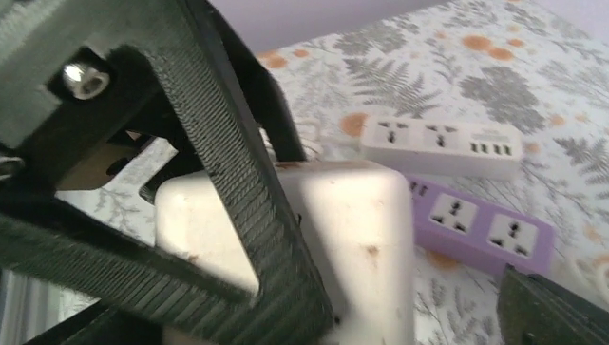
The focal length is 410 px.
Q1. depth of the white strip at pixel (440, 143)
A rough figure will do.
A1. 399 mm

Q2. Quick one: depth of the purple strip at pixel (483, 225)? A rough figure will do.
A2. 332 mm

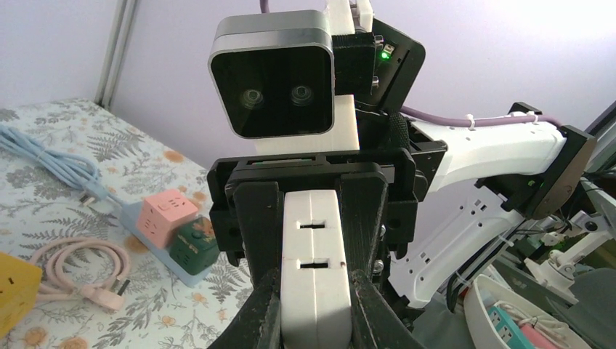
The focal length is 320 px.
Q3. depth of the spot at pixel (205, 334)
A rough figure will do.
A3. 432 mm

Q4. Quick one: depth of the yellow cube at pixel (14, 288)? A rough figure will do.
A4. 288 mm

